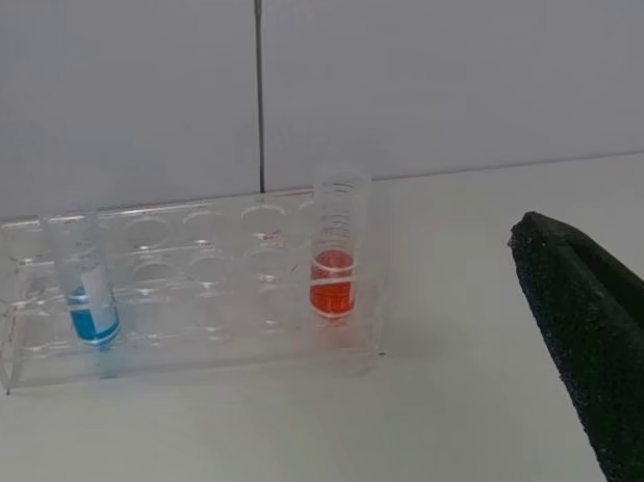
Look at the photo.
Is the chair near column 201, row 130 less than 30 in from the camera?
This image doesn't seem to have a chair in it.

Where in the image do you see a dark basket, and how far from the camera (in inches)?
There isn't a dark basket in this view.

